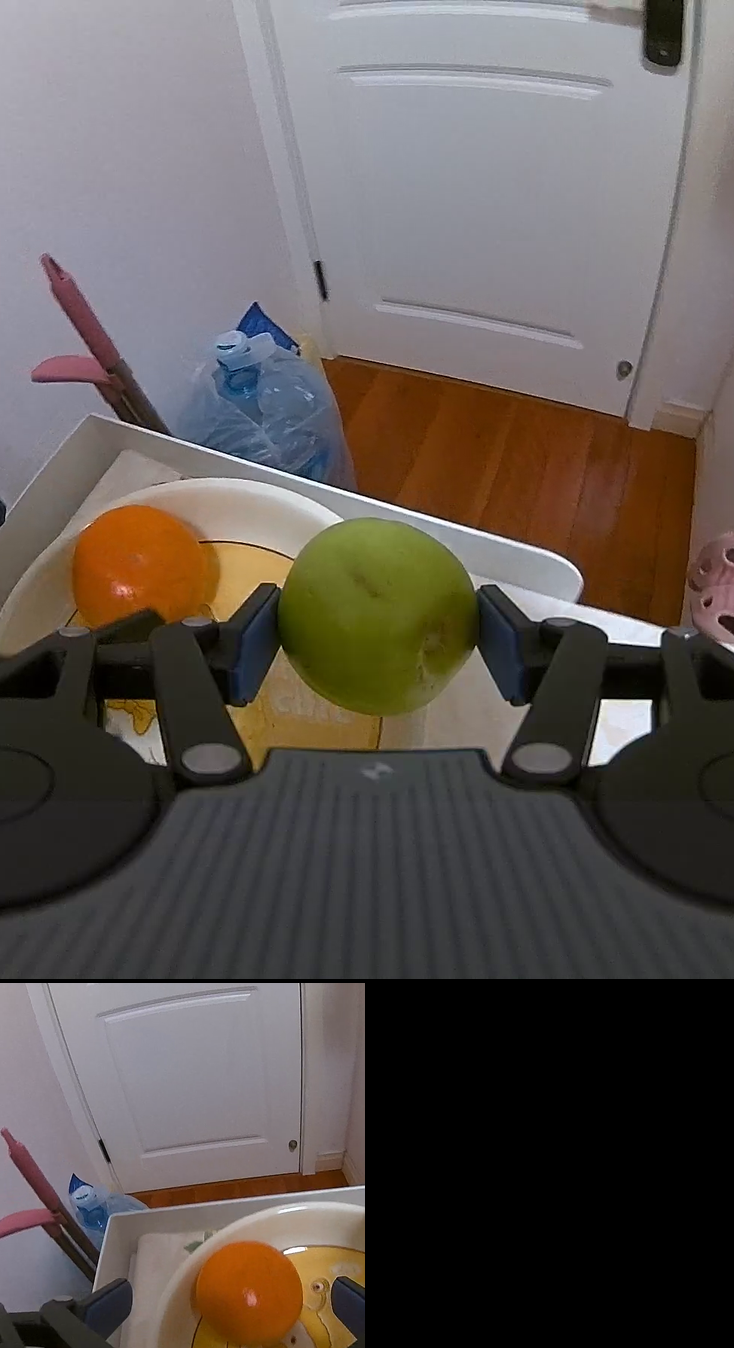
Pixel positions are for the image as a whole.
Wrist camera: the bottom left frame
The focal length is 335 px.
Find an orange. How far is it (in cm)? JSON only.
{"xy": [249, 1292], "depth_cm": 16.7}
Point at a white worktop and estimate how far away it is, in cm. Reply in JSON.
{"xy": [128, 1219], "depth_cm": 23.6}
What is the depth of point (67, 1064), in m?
0.94
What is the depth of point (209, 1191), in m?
1.38
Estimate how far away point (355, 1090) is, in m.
1.10
